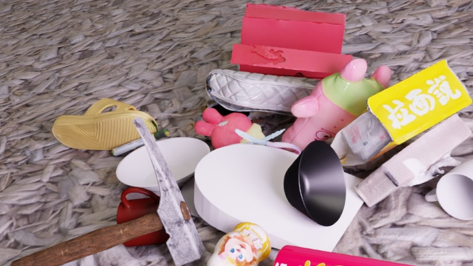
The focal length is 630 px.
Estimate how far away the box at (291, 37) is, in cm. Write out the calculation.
Endpoints: (234, 44), (351, 59)
True size ≈ 27.0 cm
Apparent size = √((351 − 234)² + (59 − 44)²) = 118 px
Depth = focal length × true size / apparent size = 630 × 27.0 / 118 = 144.2 cm
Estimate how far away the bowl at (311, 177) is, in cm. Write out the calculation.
Endpoints: (318, 140), (318, 224)
True size ≈ 12.2 cm
Apparent size = 224 − 140 = 84 px
Depth = focal length × true size / apparent size = 630 × 12.2 / 84 = 91.5 cm
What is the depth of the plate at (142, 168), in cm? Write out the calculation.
Endpoints: (124, 183), (204, 142)
True size ≈ 16.6 cm
Apparent size = √((204 − 124)² + (183 − 142)²) = 90 px
Depth = focal length × true size / apparent size = 630 × 16.6 / 90 = 116.2 cm
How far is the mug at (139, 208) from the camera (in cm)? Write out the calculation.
Endpoints: (140, 187), (140, 245)
True size ≈ 8.9 cm
Apparent size = 245 − 187 = 58 px
Depth = focal length × true size / apparent size = 630 × 8.9 / 58 = 96.7 cm
